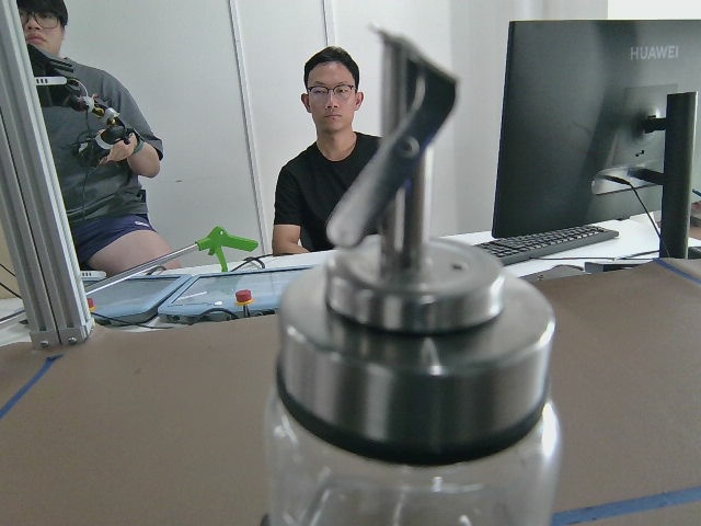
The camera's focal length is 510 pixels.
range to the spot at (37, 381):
0.55 m.
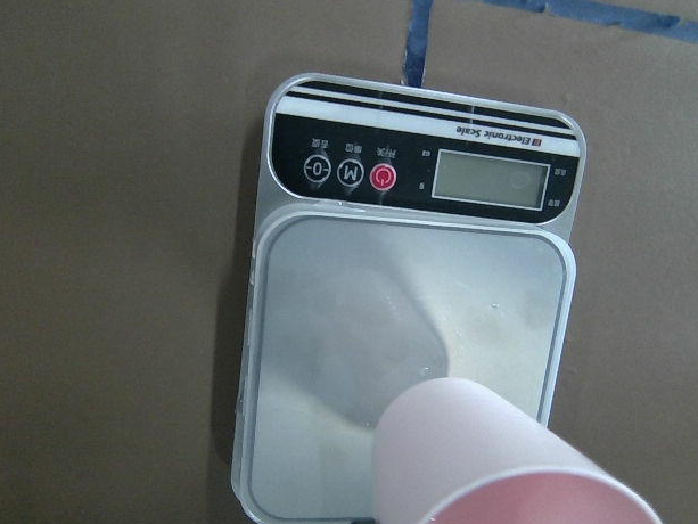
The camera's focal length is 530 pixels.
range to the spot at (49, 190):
0.23 m.
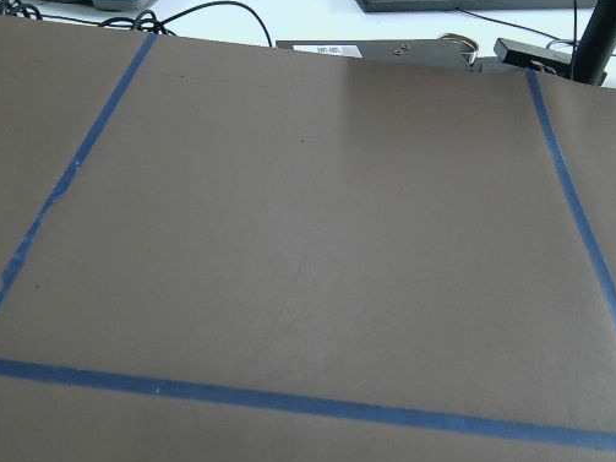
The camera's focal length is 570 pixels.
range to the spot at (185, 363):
0.33 m.
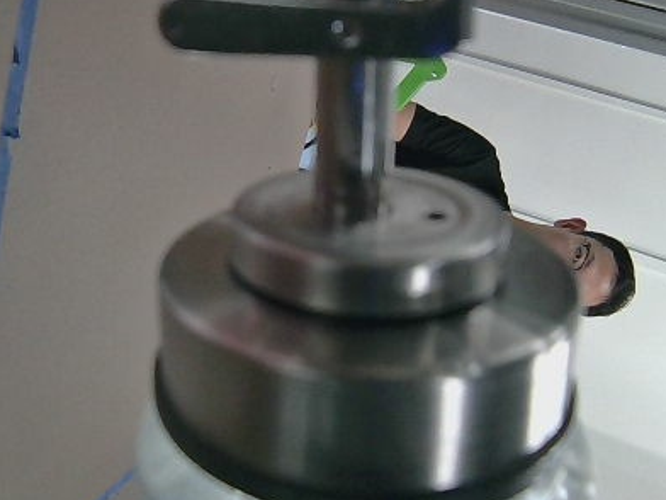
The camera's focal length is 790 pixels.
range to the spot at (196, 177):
0.48 m.
